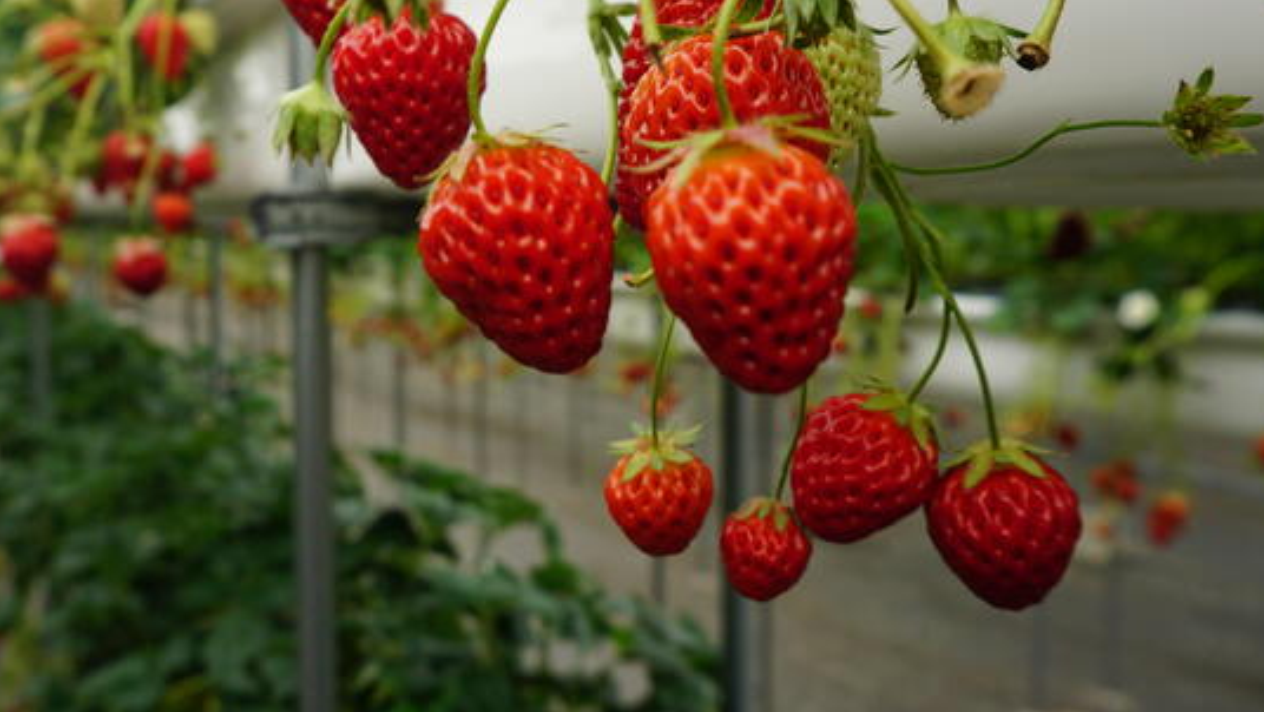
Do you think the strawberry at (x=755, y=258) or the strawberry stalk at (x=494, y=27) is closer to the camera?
strawberry

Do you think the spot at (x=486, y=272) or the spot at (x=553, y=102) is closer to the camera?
spot at (x=486, y=272)

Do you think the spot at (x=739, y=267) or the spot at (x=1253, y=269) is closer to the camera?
spot at (x=739, y=267)

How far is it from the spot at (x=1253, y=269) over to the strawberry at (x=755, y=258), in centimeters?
207.0

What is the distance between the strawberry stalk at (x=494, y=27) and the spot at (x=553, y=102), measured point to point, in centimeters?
33.4

